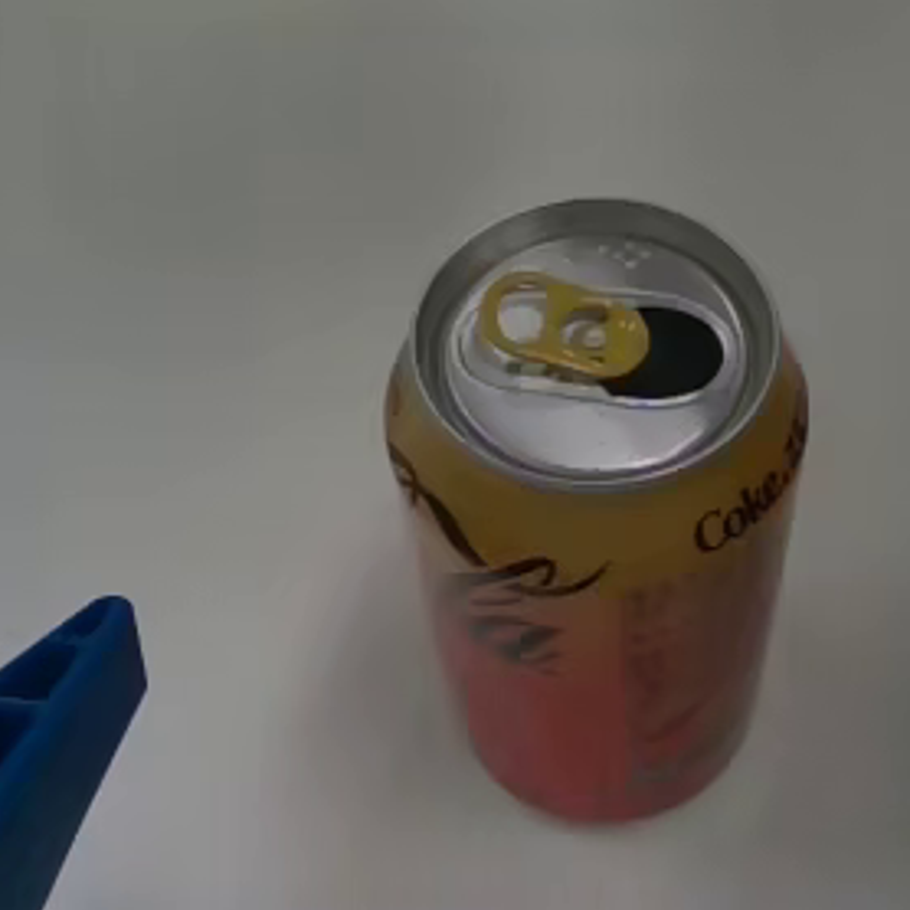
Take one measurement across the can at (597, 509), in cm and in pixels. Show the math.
Actual span: about 6.0 cm
Endpoints: (420, 554), (801, 459)
Apparent span = sqrt((801 - 420)^2 + (554 - 459)^2) = 393 px
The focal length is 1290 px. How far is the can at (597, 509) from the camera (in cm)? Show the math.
Depth = focal length * actual span / apparent span = 1290 * 6.0 / 393 = 19.7 cm
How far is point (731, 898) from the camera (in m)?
0.253
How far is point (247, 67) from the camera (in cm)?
42.7
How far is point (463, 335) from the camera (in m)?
0.193
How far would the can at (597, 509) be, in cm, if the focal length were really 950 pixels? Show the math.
Depth = focal length * actual span / apparent span = 950 * 6.0 / 393 = 14.5 cm
